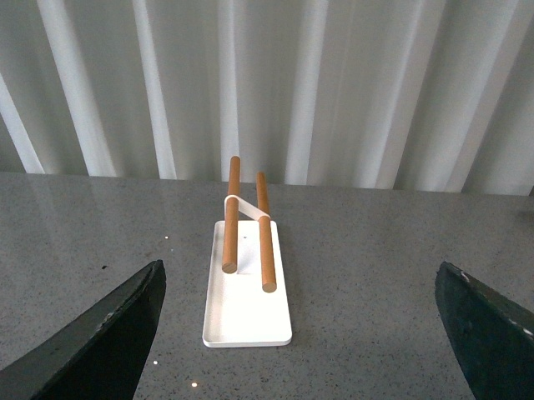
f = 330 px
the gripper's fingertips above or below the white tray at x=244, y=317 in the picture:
above
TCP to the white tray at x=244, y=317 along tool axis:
22.2 cm
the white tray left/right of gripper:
left
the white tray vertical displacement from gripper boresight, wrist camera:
27.0 cm down
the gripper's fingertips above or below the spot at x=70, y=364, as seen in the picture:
above
